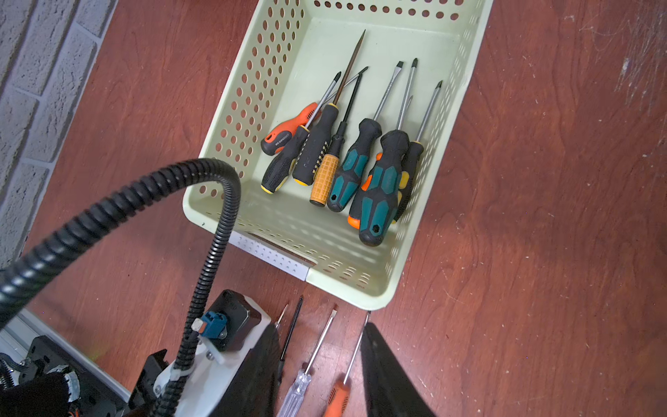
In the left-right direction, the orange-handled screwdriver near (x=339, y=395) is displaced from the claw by 13 millimeters to the right.
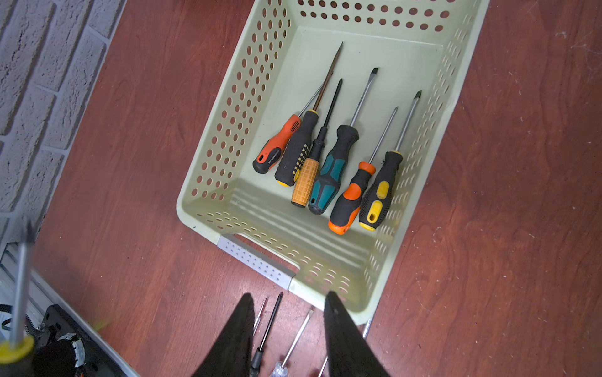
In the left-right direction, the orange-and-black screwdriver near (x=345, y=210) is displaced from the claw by 55 millimeters to the right.
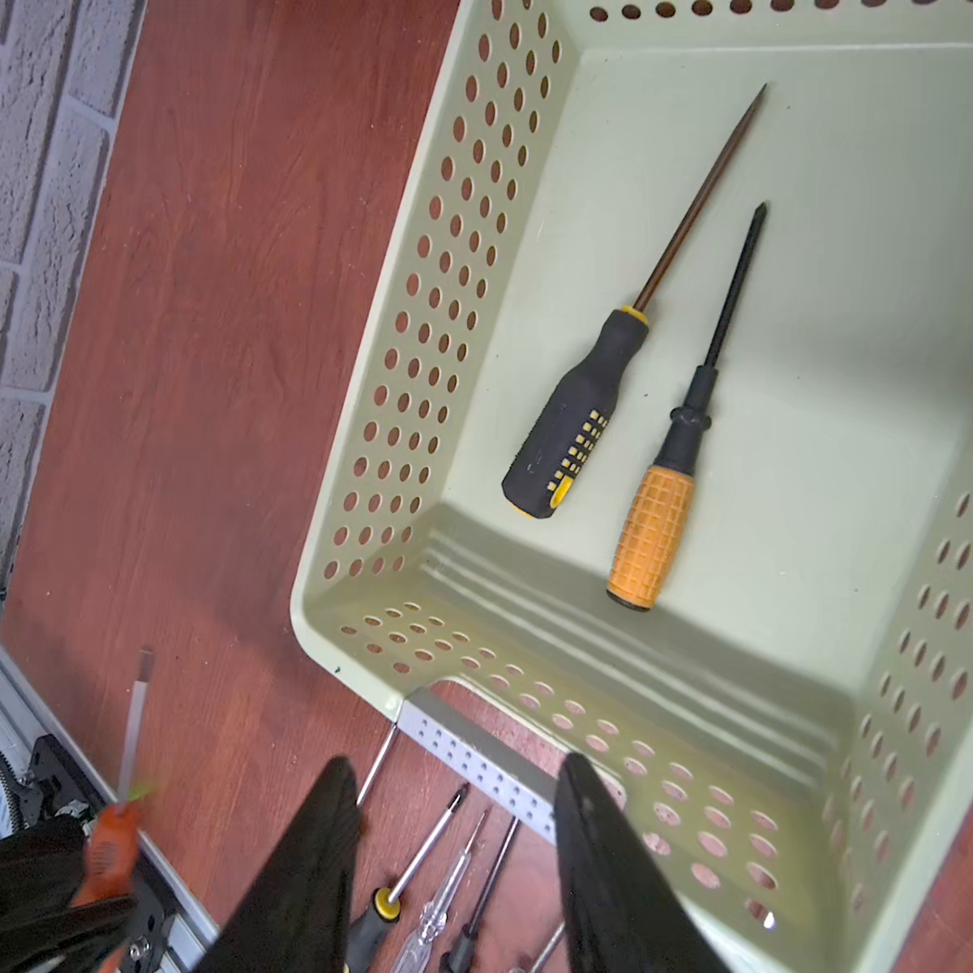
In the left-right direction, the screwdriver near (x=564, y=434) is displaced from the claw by 41 millimeters to the right.
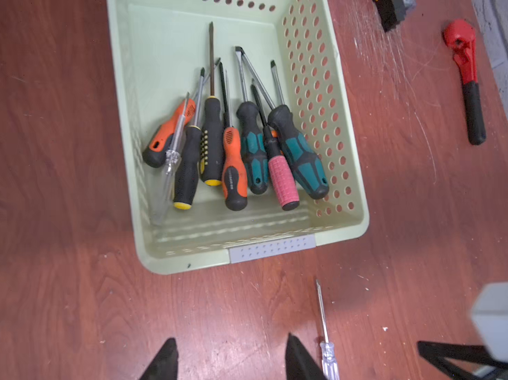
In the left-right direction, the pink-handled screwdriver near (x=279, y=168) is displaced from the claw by 48 millimeters to the right.
